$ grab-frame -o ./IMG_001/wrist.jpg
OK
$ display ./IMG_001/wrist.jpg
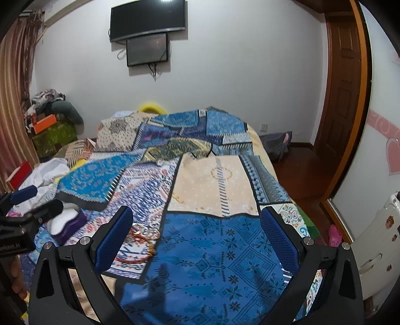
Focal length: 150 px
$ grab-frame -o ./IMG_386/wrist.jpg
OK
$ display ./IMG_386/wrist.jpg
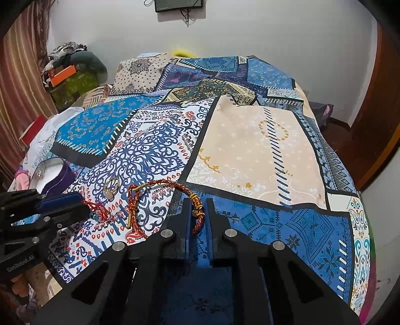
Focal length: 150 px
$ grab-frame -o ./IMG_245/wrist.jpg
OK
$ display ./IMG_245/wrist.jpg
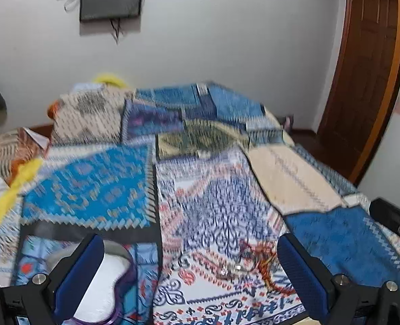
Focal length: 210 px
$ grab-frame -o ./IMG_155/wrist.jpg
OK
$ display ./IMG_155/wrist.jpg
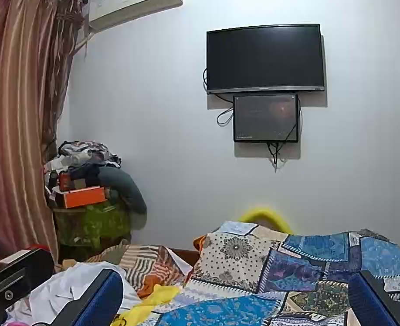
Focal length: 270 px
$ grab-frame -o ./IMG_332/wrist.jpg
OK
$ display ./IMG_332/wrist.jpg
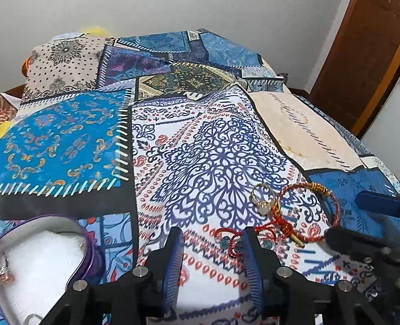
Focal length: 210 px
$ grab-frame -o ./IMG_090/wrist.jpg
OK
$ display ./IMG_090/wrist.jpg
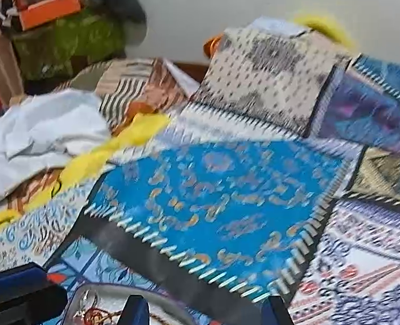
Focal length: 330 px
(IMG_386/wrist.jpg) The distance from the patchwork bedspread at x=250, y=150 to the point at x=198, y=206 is 110 millimeters.
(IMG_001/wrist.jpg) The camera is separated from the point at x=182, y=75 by 1294 millimeters.
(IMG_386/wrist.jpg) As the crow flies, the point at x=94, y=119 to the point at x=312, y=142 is 449 millimeters.
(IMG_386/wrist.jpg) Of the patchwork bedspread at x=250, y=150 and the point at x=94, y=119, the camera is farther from the point at x=94, y=119.
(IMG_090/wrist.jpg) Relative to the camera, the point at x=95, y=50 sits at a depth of 1540 millimeters.
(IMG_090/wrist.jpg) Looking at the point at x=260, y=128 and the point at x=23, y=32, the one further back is the point at x=23, y=32.
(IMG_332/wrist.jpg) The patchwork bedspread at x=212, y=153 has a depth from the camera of 173 millimeters.
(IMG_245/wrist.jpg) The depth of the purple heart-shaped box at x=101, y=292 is 158 millimeters.
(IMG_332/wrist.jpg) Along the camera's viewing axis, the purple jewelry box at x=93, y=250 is 116 millimeters out.
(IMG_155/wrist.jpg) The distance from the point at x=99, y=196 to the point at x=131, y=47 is 1177 millimeters.
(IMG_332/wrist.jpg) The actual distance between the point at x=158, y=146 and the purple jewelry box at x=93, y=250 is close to 139 millimeters.
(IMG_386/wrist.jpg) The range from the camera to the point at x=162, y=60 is 534 millimeters.
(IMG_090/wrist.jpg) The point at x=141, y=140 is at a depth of 552 millimeters.
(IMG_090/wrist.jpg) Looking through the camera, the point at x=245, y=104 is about 565 millimeters away.
